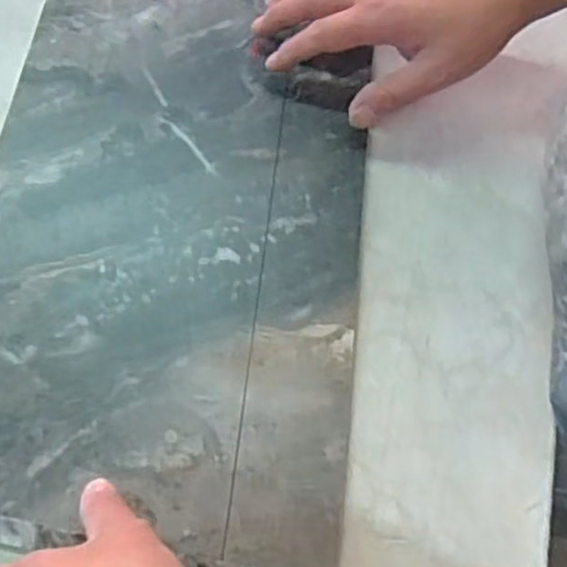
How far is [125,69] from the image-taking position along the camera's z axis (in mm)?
494

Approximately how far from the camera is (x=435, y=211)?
1.641ft

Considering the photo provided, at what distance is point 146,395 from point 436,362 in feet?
0.582

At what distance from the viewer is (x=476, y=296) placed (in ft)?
1.578

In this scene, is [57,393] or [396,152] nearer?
[57,393]

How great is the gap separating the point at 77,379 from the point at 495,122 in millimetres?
342

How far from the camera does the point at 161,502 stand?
41.7 centimetres

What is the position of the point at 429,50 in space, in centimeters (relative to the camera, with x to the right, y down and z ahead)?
(9.0, -14.7, 43.8)

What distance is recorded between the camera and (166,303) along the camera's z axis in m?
0.448

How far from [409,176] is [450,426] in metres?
0.163

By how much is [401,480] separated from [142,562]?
0.583 ft

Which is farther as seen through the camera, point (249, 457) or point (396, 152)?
point (396, 152)

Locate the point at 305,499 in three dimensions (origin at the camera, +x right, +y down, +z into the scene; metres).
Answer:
(0.009, 0.114, 0.428)

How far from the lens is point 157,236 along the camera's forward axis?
0.459 m

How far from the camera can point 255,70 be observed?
1.660 ft

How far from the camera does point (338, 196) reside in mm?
482

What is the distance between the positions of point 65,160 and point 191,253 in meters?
0.110

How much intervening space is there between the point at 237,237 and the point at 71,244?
10.9 centimetres

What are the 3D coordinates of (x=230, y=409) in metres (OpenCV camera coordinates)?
(-0.034, 0.070, 0.435)

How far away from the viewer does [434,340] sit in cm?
47.0
